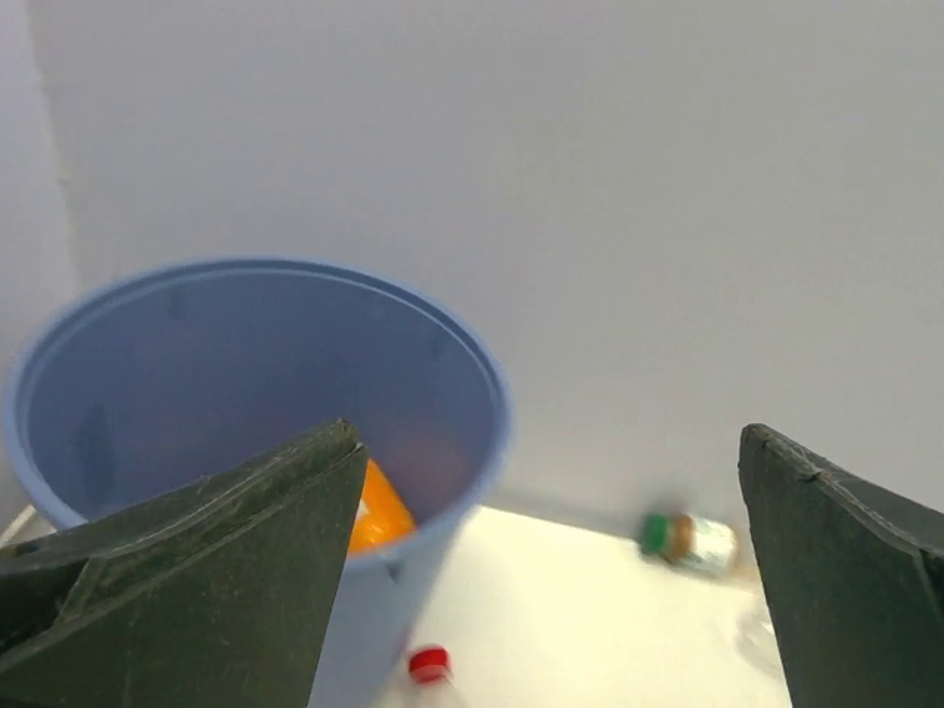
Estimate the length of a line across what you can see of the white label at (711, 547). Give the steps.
Actual size ~ 5.1 cm
Endpoints: (705, 571), (718, 523)
Size in the image = sqrt((718 - 705)**2 + (571 - 523)**2) = 50 px
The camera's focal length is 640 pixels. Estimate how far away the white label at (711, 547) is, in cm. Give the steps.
Depth = focal length * actual size / size in the image = 640 * 5.1 / 50 = 65.3 cm
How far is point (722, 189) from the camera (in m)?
0.467
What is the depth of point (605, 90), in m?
0.428
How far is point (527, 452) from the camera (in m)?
0.635
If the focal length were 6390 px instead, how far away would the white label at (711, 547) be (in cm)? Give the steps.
Depth = focal length * actual size / size in the image = 6390 * 5.1 / 50 = 651.8 cm
